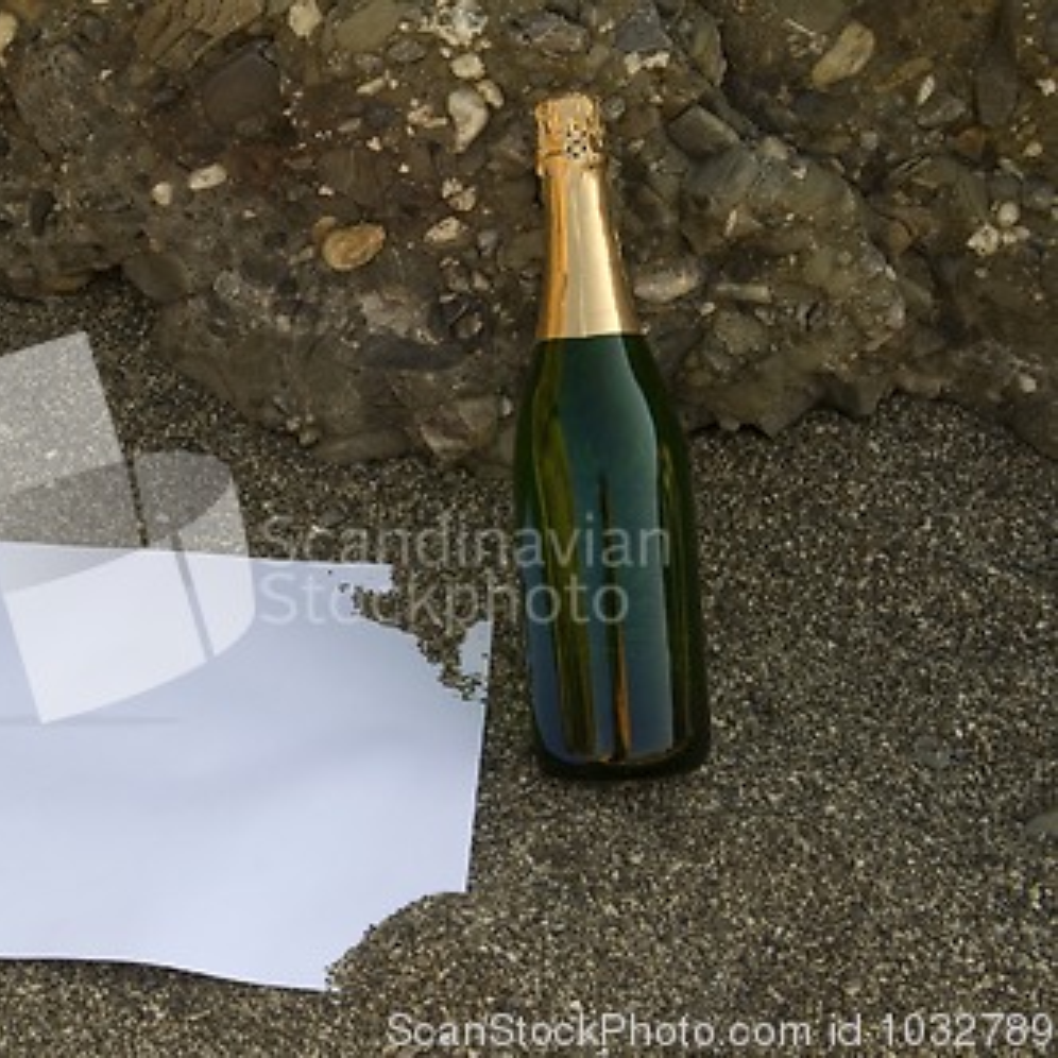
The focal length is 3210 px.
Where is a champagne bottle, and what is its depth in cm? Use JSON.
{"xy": [600, 498], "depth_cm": 146.4}
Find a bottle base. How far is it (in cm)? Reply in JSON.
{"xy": [626, 769], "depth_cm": 149.0}
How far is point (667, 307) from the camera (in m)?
1.600
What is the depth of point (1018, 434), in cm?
164.3
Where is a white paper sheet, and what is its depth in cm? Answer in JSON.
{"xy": [62, 804], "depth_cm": 151.3}
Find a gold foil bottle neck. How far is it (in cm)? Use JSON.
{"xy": [578, 227], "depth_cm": 145.3}
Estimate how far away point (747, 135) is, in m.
1.576
